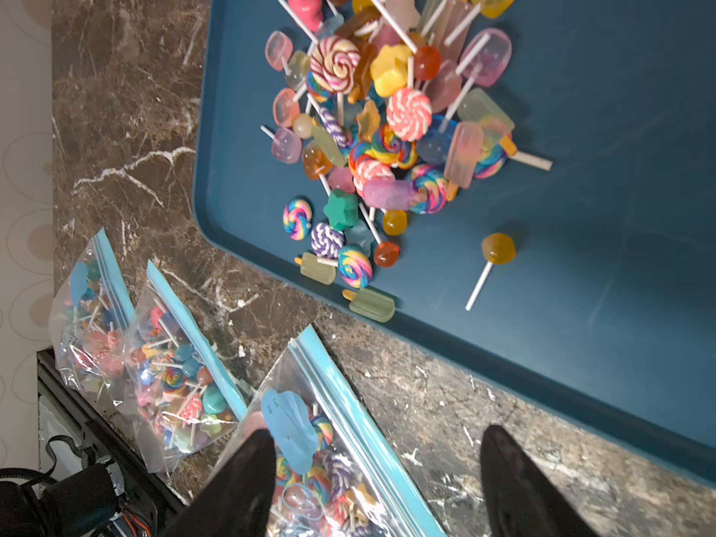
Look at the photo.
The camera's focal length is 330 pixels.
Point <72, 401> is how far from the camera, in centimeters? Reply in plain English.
In this image, the depth of point <72, 401> is roughly 52.6 cm.
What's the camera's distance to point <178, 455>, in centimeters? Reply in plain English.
Point <178, 455> is at a depth of 32.1 cm.
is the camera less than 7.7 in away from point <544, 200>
Yep
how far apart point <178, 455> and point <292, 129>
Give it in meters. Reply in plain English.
Point <178, 455> and point <292, 129> sit about 0.295 m from each other.
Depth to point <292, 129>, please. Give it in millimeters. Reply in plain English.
Along the camera's viewing axis, point <292, 129> is 225 mm out.
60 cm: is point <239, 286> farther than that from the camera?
Nope
